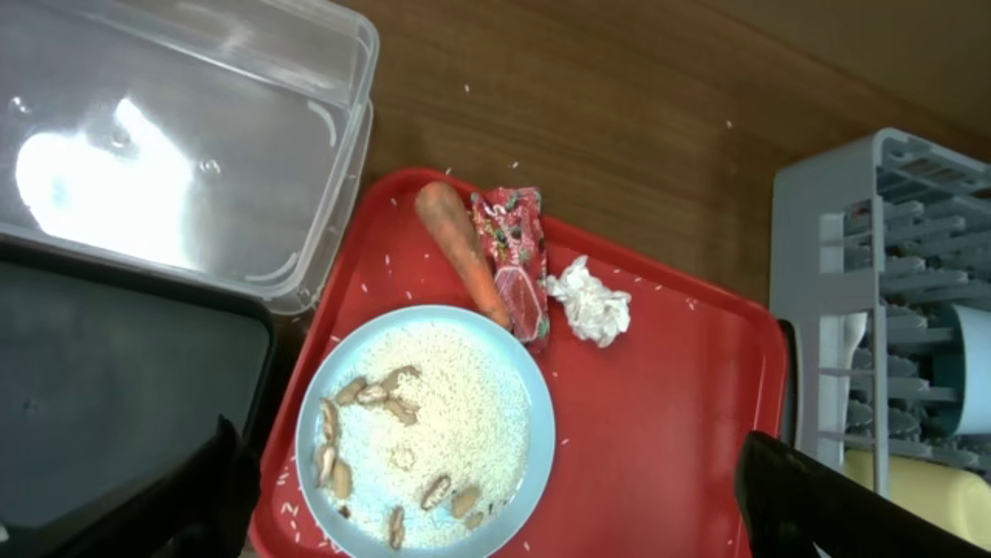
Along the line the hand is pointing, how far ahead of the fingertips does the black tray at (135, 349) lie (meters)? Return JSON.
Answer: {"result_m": 0.199}
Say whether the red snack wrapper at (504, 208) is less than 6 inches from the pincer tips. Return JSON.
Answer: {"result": false}
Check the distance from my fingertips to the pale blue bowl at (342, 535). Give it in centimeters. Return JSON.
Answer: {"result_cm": 29.3}
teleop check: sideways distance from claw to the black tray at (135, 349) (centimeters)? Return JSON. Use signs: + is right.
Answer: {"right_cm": -23.4}
